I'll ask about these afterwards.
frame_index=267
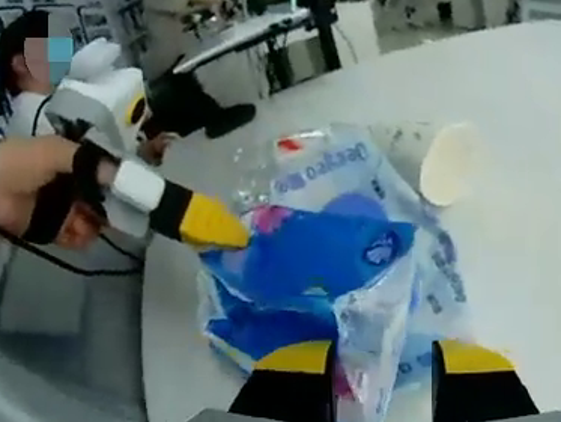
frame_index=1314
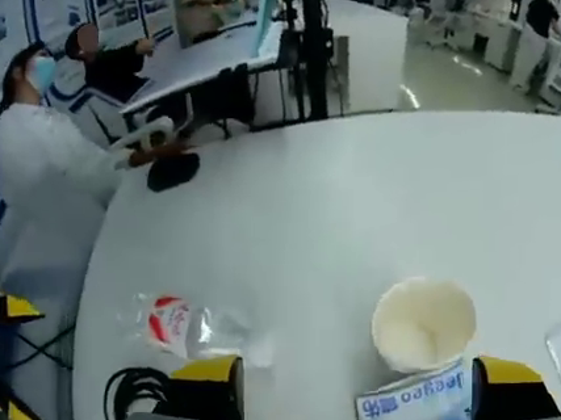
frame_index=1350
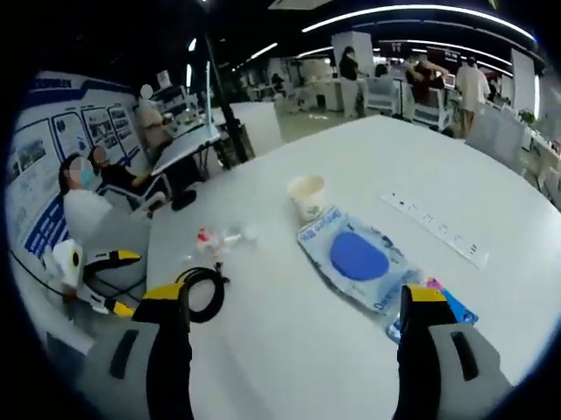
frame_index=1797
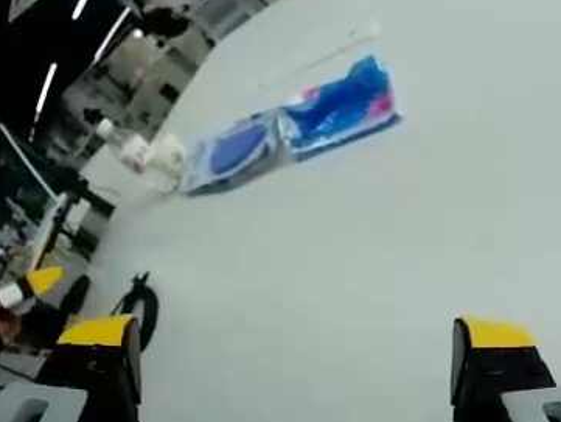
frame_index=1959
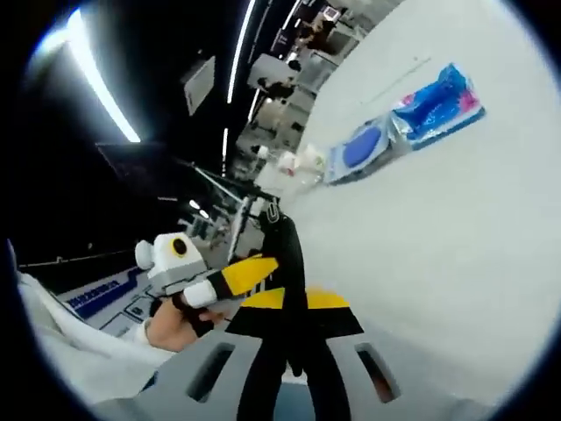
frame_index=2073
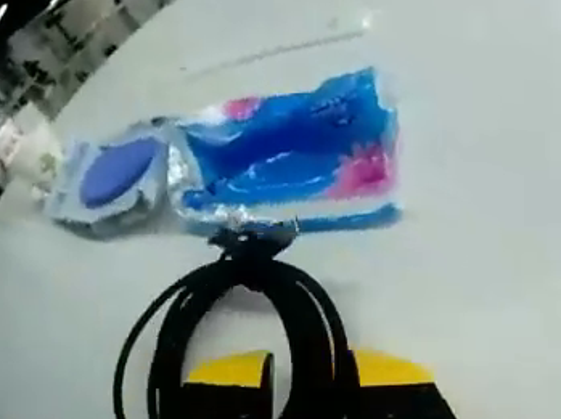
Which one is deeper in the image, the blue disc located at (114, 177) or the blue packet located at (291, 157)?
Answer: blue disc
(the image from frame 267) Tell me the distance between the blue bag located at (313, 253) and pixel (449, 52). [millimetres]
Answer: 596
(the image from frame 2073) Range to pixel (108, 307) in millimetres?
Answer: 199
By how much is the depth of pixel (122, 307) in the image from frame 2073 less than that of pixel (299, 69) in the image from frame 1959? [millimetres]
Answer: 2298
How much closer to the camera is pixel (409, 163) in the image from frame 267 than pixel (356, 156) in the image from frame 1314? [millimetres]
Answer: 173
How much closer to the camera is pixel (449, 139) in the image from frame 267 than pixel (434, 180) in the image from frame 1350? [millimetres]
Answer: 176
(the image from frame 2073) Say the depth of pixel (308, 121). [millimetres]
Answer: 171
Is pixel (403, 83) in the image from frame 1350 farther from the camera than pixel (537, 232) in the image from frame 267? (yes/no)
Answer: Yes.
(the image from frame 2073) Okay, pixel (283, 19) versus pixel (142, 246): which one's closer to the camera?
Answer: pixel (142, 246)
